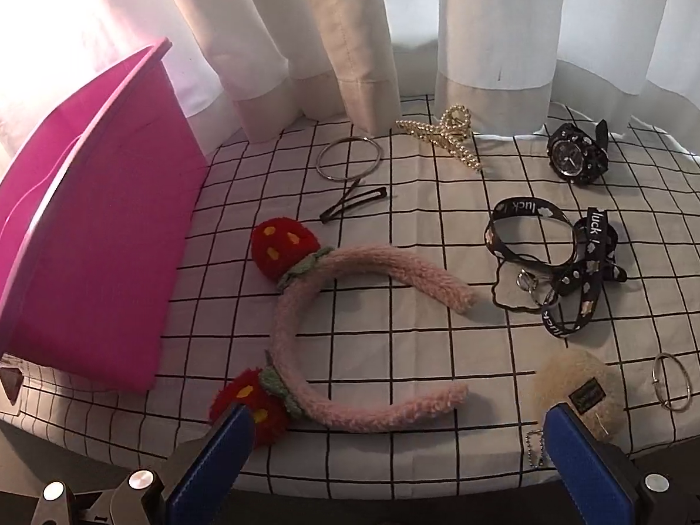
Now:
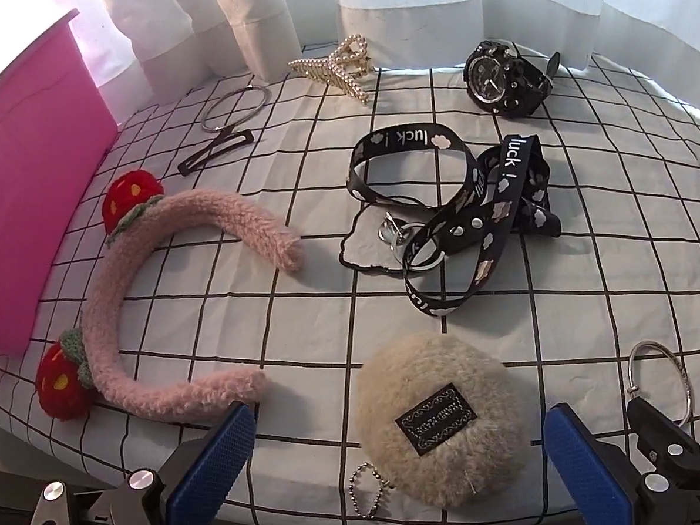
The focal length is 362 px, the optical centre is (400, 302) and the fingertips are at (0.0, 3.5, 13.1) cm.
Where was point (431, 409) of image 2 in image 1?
[586, 391]
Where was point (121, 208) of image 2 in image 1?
[285, 255]
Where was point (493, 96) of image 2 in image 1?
[571, 171]
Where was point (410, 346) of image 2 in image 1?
[570, 356]
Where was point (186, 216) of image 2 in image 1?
[356, 266]
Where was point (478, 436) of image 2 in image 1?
[606, 405]
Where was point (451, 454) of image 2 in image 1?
[594, 414]
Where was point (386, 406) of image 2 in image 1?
[562, 389]
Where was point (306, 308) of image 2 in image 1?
[477, 337]
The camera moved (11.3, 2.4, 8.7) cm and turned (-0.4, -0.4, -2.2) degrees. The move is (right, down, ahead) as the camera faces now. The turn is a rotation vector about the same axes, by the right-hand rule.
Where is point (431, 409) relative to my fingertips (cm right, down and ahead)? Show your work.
Match in image 1: (586, 391)
Lens distortion: too large to triangulate
Estimated depth ≈ 12.4 cm
Right of the camera = (x - centre x) × depth / focal length = (431 - 400) × 12.4 / 362 = 1.1 cm
Down from the camera = (y - centre y) × depth / focal length = (409 - 302) × 12.4 / 362 = 3.7 cm
From the fingertips = (right, down, depth) - fingertips = (1.1, 3.7, 12.4) - (0.0, 3.5, 13.1) = (1.1, 0.2, -0.7) cm
Between the fingers? yes
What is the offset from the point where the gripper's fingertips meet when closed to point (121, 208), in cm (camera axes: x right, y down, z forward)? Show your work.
Match in image 1: (285, 255)
Lens distortion: too large to triangulate
Estimated depth ≈ 19.8 cm
Right of the camera ≈ -20.3 cm
Down from the camera ≈ -6.9 cm
From the fingertips = (right, down, depth) - fingertips = (-20.3, -6.9, 19.8) - (0.0, 3.5, 13.1) = (-20.3, -10.4, 6.7) cm
Between the fingers? no
